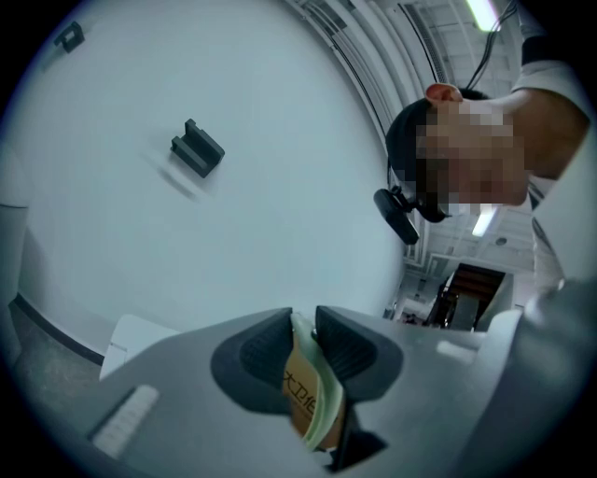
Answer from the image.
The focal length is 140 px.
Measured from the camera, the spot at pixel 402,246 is 275.1 centimeters away.
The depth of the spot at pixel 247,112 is 47.9 centimeters.
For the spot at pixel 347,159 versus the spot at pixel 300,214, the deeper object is the spot at pixel 347,159.
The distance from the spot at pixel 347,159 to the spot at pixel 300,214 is 63.6 centimeters.
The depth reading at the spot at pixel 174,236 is 40.1 centimeters.
